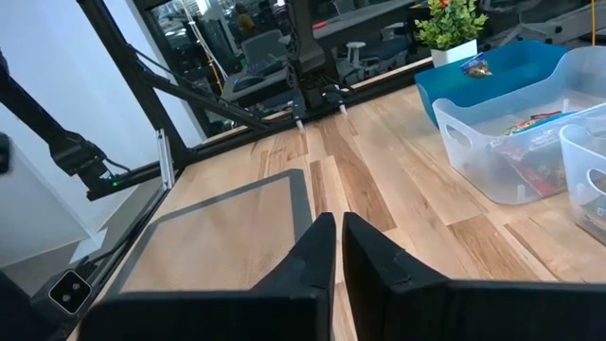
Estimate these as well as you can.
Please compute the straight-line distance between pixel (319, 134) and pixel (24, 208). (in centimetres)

272 cm

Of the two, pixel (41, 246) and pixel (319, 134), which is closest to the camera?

pixel (319, 134)

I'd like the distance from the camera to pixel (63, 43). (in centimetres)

241 cm

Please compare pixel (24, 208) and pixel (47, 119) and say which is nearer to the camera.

pixel (47, 119)

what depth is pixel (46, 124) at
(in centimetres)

68 cm

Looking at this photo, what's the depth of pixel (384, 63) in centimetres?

284 cm

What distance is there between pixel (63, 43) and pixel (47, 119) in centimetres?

237 cm

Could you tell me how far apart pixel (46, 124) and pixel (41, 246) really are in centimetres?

242 cm

